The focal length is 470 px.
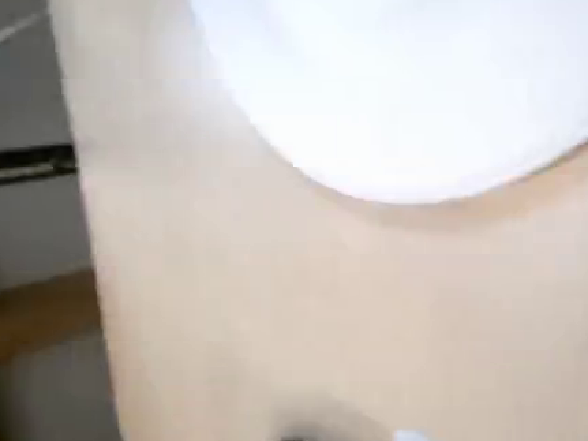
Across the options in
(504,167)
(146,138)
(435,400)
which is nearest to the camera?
(504,167)

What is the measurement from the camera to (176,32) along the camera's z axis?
0.198 meters

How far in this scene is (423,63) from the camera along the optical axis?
112 millimetres

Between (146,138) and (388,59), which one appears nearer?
(388,59)

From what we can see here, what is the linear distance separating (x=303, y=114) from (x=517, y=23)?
0.210 feet

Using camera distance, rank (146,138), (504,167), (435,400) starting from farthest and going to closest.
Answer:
(146,138)
(435,400)
(504,167)

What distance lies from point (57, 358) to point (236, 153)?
2.151 ft

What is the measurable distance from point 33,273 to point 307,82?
669mm

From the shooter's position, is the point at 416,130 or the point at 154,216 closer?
the point at 416,130

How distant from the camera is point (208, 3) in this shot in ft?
0.546

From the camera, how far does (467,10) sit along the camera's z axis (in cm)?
10.3

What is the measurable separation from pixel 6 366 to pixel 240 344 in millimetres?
608

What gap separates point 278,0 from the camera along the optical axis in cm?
14.7

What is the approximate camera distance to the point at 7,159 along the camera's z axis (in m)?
0.340

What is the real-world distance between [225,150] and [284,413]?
4.41 inches

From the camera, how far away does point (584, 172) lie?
93 mm

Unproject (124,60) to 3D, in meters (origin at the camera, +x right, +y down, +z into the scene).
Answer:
(-0.084, -0.079, 0.237)

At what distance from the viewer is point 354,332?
0.504ft

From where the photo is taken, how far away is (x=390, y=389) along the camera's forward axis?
5.74 inches

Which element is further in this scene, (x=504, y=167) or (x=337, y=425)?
(x=337, y=425)

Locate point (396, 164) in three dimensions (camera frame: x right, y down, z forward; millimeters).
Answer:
(25, -14, 119)

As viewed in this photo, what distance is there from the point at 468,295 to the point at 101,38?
0.751 ft

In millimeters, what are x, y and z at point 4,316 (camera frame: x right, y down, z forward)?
(-393, 130, 627)
